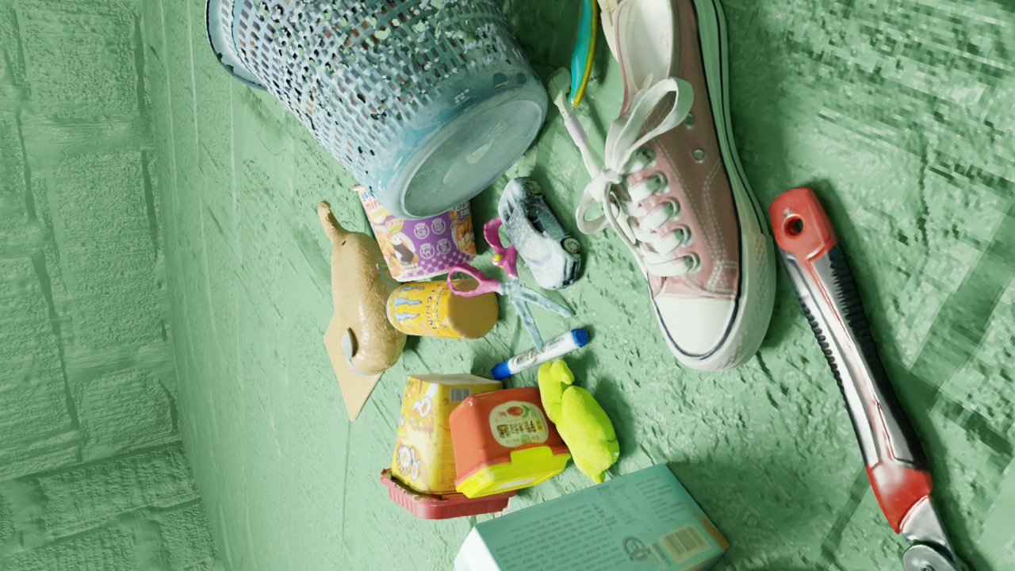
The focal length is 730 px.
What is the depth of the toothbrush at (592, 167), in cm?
52.3
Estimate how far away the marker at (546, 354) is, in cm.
63.9
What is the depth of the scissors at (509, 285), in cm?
63.0
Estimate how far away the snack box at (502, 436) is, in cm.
64.1
